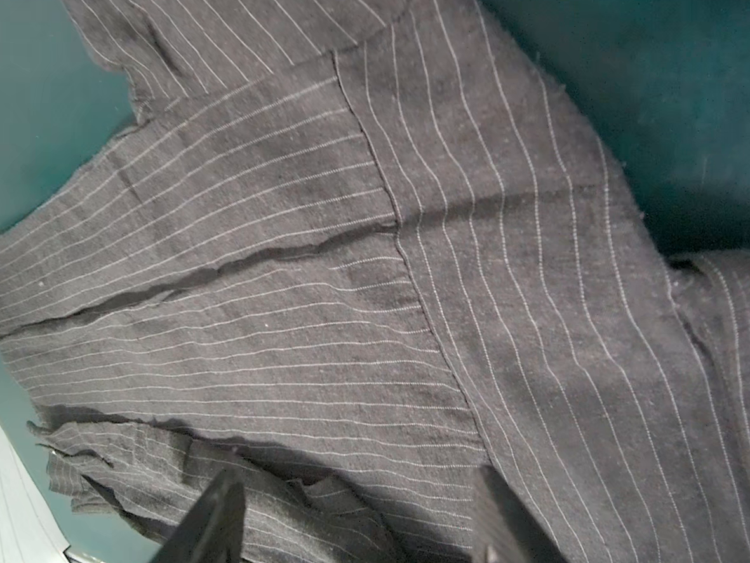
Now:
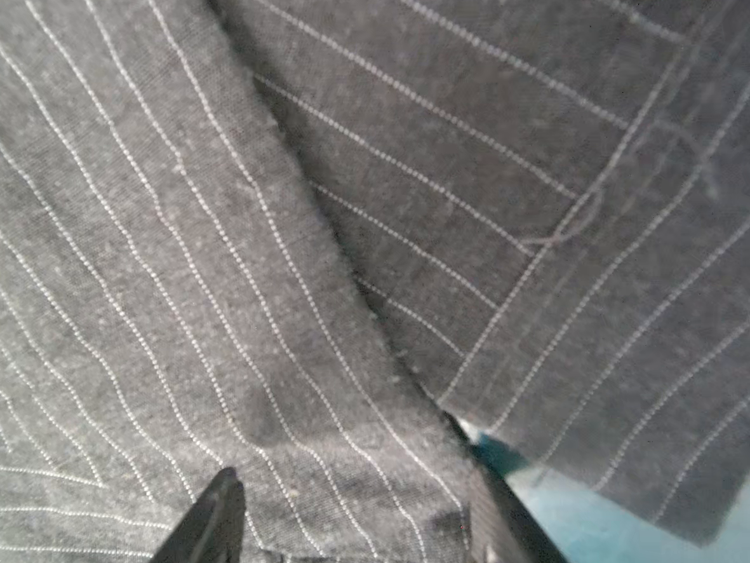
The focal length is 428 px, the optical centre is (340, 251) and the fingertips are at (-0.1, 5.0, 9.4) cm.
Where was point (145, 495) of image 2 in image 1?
[268, 71]
